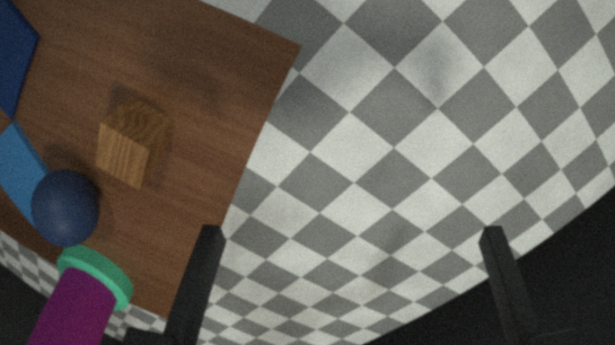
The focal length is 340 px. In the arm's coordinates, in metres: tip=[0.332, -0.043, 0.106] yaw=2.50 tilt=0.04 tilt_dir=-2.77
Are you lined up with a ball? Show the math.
Ball: at (64, 208)
Going straight down, the gripper lands at: (349, 139)
Error right in the image ≈ -0.186 m
Error up in the image ≈ -0.018 m
Image right, in the arm's axes = (cos(yaw), sin(yaw)) = (cos(2.50), sin(2.50)) = (-0.801, 0.598)
Image up, in the arm's axes = (-sin(yaw), cos(yaw)) = (-0.598, -0.801)
Move = error right * image right + error up * image up = -0.186 * (-0.801, 0.598) + (-0.018) * (-0.598, -0.801) = (0.160, -0.097) m
Target = tip + move = (0.332, -0.043) + (0.160, -0.097) = (0.492, -0.140) m
Distance to move = sqrt(0.160^2 + (-0.097)^2) = 0.187 m
Lined up (within 0.02 m)? 0.187 >= 0.02, so no
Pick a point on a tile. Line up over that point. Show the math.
Tile: at (10, 50)
Going straight down, the gripper lands at: (349, 139)
Error right in the image ≈ -0.227 m
Error up in the image ≈ 0.085 m
Image right, in the arm's axes = (cos(yaw), sin(yaw)) = (cos(2.50), sin(2.50)) = (-0.801, 0.598)
Image up, in the arm's axes = (-sin(yaw), cos(yaw)) = (-0.598, -0.801)
Move = error right * image right + error up * image up = -0.227 * (-0.801, 0.598) + 0.085 * (-0.598, -0.801) = (0.131, -0.204) m
Target = tip + move = (0.332, -0.043) + (0.131, -0.204) = (0.463, -0.247) m
Distance to move = sqrt(0.131^2 + (-0.204)^2) = 0.242 m
Lined up before moving (within 0.02 m)? 0.242 >= 0.02, so no
